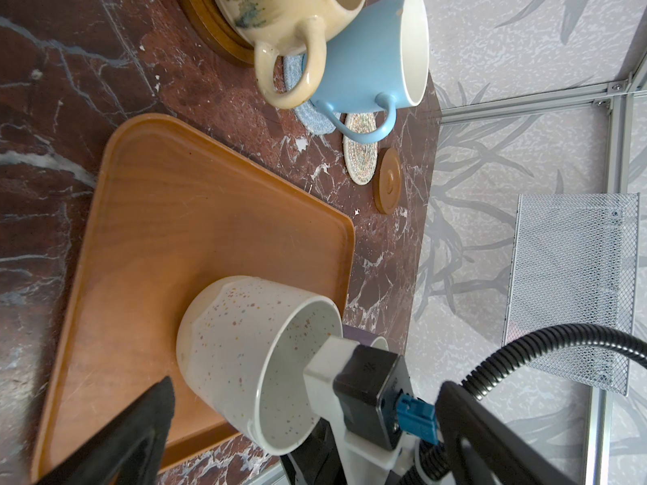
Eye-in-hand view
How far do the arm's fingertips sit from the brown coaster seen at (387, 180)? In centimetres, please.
44.6 centimetres
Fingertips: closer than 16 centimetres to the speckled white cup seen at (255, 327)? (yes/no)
yes
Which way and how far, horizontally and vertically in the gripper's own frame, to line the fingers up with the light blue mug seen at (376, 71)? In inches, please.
right: 2.5 inches, then up: 4.1 inches
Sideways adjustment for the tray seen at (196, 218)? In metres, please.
left: 0.079 metres
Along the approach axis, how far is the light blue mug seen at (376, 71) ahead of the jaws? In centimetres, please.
19.8 centimetres
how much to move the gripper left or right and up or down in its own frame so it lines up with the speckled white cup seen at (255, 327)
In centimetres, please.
left: 2.7 centimetres, then down: 2.5 centimetres
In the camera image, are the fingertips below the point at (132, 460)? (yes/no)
no
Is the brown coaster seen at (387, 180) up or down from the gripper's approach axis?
down
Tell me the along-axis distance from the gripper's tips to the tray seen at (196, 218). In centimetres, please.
13.0 centimetres
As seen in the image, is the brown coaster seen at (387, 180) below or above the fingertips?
above
